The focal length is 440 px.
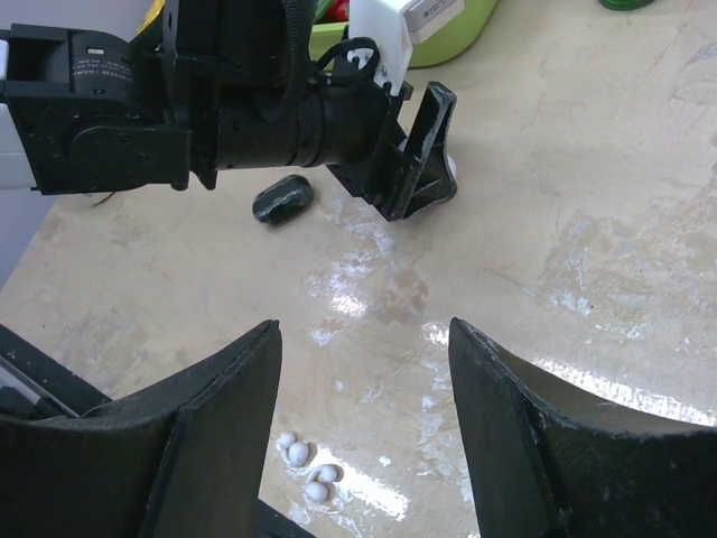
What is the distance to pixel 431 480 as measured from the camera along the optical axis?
1.013 feet

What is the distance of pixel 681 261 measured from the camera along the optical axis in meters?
0.294

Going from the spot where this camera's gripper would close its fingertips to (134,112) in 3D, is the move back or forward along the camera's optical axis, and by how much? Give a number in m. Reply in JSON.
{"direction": "forward", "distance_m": 0.058}

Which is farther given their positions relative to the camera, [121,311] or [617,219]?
[121,311]

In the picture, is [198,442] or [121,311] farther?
[121,311]

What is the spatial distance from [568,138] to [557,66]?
0.261 feet

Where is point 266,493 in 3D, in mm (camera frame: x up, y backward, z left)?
(-177, -355, 82)

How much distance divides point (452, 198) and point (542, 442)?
33.2 cm

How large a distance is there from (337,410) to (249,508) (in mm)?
252

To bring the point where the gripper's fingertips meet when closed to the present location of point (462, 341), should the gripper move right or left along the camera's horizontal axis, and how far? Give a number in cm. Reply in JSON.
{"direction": "right", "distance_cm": 2.8}

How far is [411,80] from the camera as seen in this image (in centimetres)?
45.5

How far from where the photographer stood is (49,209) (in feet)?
2.221

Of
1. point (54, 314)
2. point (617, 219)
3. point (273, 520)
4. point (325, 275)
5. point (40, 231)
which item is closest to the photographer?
point (617, 219)

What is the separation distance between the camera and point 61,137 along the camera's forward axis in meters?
0.202

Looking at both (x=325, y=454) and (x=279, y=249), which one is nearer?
(x=325, y=454)

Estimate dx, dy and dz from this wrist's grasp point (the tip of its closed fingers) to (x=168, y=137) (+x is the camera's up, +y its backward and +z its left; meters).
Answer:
(0.087, -0.069, 0.098)

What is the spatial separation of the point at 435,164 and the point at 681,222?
176 millimetres

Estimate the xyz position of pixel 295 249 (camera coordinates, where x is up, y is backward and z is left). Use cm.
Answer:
(2.6, -43.6, 7.1)

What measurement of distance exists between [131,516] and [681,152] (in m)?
0.390

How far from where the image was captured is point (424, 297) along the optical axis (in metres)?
0.361

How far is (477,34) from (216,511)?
459 millimetres

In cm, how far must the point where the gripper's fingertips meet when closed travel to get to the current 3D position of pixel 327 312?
24.7

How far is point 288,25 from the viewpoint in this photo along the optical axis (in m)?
0.211

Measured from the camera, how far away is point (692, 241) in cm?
29.6

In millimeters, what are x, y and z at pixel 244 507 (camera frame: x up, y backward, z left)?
(-55, -104, 29)

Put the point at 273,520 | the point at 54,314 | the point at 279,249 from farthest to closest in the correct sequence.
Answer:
the point at 54,314 > the point at 279,249 > the point at 273,520

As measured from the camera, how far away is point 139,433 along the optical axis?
5.7cm
